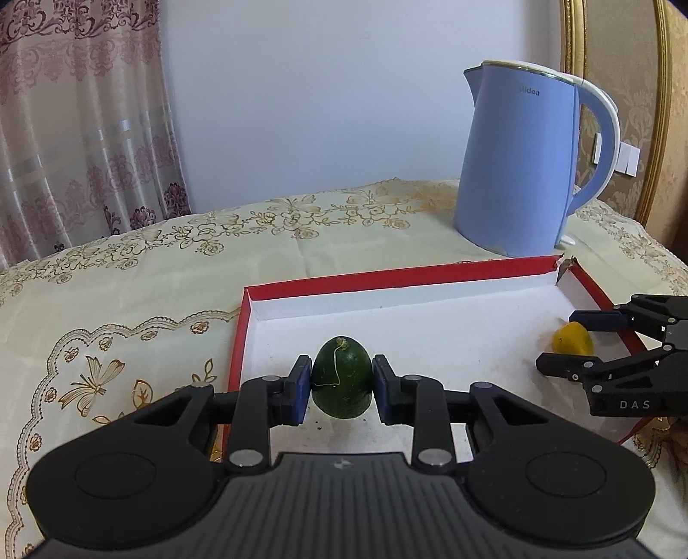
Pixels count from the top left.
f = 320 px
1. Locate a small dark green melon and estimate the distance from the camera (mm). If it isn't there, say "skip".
x=342, y=379, 129mm
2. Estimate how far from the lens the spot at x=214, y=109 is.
918mm
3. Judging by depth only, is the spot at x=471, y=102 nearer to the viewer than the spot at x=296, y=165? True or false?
true
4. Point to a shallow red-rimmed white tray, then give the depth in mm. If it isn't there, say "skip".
x=387, y=275, 265mm
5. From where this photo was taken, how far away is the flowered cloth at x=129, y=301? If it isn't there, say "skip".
294mm
